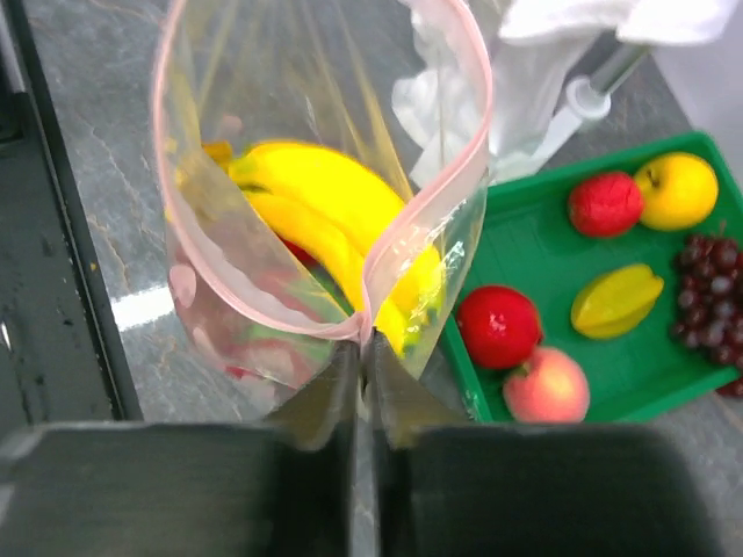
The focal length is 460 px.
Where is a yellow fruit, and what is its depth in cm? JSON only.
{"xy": [620, 298], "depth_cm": 43.1}
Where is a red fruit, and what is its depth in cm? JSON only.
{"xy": [499, 322], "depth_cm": 38.3}
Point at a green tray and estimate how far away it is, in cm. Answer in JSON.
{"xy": [641, 374], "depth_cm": 46.8}
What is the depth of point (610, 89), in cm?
49.7
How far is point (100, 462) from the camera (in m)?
0.03
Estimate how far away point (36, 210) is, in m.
0.41
